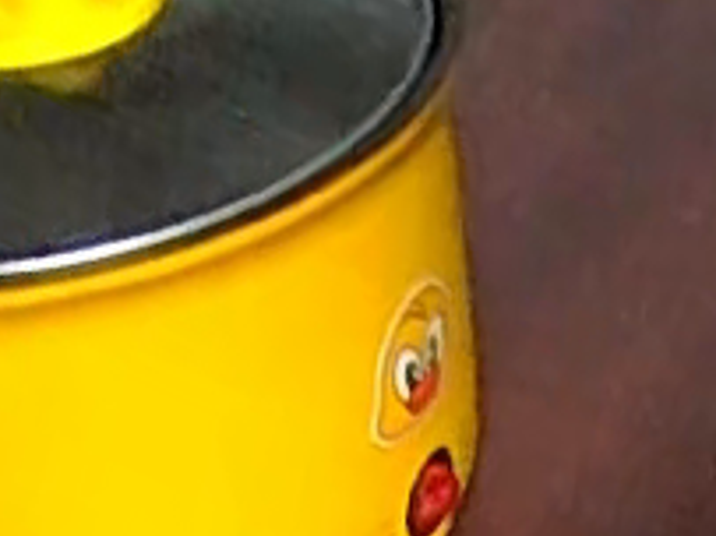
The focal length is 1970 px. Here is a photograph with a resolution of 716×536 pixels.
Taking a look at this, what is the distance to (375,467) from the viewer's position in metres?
0.435

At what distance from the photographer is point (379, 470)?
0.436 meters

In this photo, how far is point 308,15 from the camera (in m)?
0.489

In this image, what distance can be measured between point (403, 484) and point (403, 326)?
0.039 metres

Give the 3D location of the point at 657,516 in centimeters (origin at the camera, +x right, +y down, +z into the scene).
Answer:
(7.0, 5.9, 46.0)

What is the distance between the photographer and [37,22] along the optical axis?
0.420m

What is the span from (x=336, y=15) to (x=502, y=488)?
0.406 ft

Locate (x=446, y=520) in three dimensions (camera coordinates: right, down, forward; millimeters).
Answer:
(20, 58, 456)

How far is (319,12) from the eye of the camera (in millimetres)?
489

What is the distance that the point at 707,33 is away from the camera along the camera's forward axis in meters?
0.631

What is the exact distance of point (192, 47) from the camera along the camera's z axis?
494mm

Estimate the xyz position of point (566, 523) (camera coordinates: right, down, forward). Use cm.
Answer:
(4.9, 6.0, 45.8)

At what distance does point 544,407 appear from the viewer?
0.461 meters

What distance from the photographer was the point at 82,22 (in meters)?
0.422
